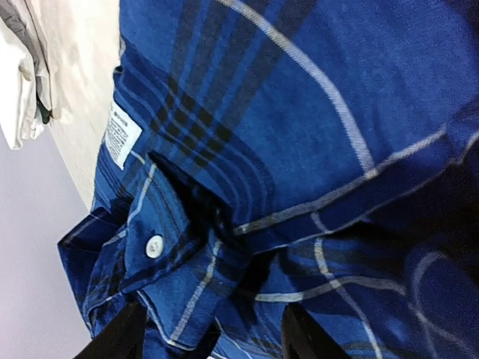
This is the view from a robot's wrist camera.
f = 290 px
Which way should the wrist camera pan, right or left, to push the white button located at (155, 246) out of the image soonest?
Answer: Right.
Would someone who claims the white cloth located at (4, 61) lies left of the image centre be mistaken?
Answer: No.
